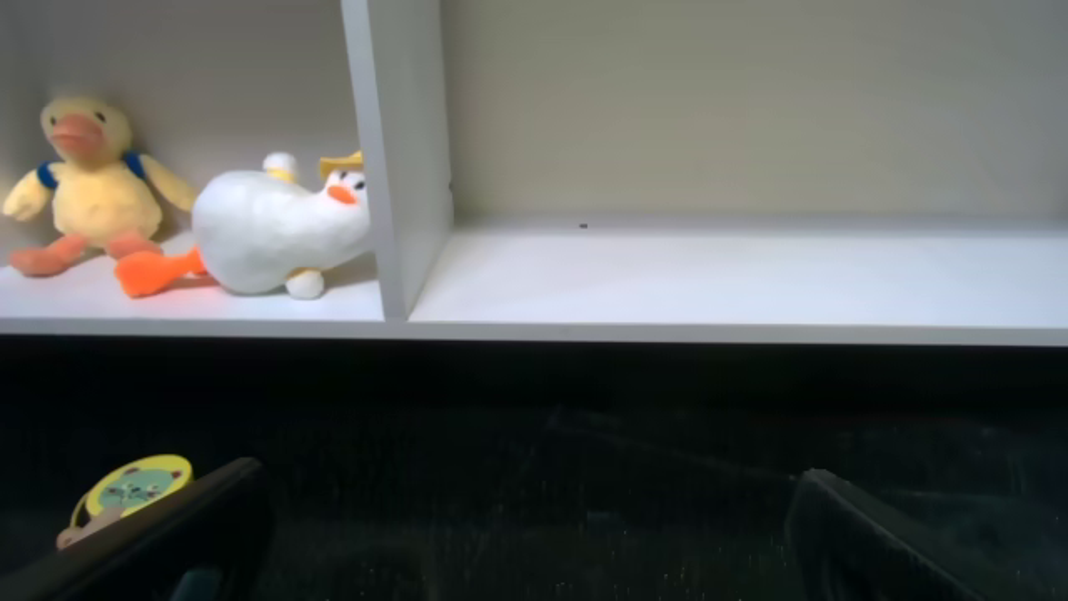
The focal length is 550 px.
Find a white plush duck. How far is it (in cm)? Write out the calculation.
Location: (276, 232)
Edge pixels: (241, 173), (243, 293)
Size in the image = √((243 − 241)² + (293 − 173)²) = 120 px
Real size ≈ 7.5 cm
Depth = focal length × real size / size in the image = 550 × 7.5 / 120 = 34.4 cm
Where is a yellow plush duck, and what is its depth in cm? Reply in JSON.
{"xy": [105, 206], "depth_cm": 39.1}
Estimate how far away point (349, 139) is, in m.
0.432
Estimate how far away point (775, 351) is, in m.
0.391
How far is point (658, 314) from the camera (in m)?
0.320
